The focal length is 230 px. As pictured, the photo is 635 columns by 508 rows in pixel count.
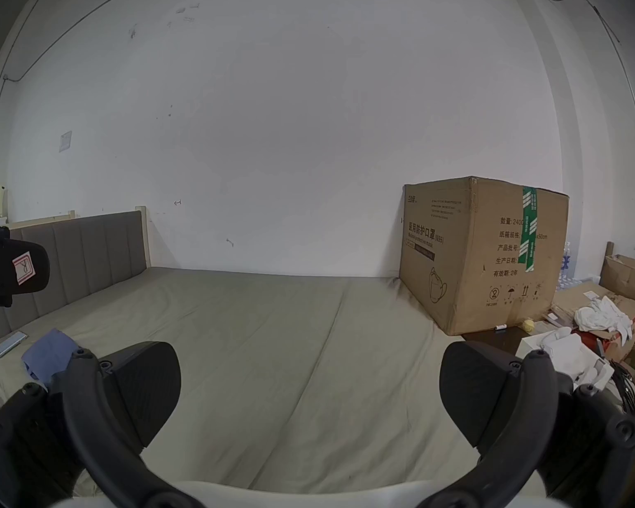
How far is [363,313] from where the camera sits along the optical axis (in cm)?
83.5

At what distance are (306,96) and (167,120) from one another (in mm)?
851

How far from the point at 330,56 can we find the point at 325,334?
1.35 meters

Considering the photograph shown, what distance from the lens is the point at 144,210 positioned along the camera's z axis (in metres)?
1.17

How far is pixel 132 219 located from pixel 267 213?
2.691 feet

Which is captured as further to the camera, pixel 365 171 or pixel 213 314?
pixel 365 171

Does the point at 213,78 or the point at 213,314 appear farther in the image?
the point at 213,78

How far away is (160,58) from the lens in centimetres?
93.8

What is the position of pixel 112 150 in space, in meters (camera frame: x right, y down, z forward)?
(-1.416, -0.685, 1.083)

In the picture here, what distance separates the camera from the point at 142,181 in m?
1.14

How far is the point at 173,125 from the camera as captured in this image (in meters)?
1.06

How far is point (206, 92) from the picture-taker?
102.1 centimetres

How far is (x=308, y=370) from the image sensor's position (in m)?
0.53

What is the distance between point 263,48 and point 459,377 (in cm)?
153.9

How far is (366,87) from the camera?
1.01 m

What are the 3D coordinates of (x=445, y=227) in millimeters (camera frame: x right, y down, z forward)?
(443, -83, 731)

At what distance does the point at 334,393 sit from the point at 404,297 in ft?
2.07

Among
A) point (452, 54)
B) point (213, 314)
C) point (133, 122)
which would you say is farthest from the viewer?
point (133, 122)

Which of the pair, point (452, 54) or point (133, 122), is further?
point (133, 122)

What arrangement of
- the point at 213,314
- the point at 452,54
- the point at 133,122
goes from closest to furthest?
1. the point at 213,314
2. the point at 452,54
3. the point at 133,122

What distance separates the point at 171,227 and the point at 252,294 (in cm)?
71.3

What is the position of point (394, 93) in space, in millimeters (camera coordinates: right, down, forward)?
(425, -851, 1016)

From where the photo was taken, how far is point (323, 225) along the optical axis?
3.933 ft
